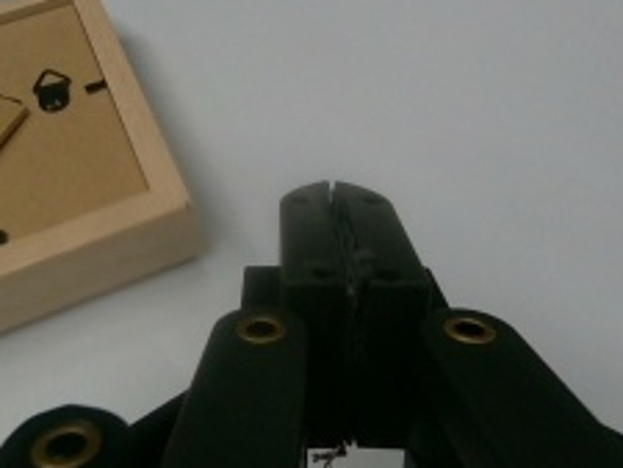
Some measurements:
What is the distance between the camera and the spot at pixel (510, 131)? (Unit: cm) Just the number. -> 21.1
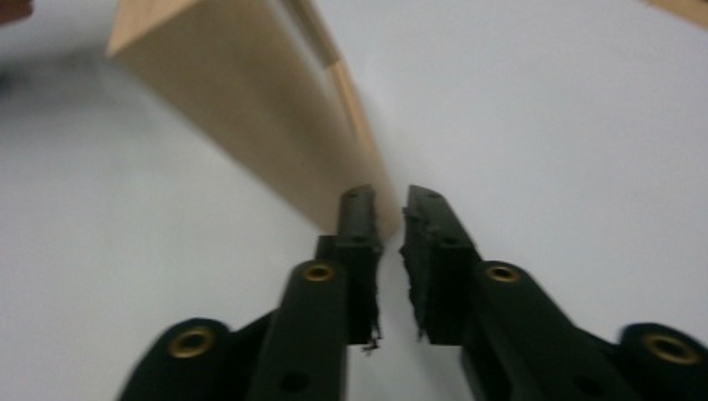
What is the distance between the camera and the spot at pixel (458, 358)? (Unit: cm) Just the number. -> 14.2
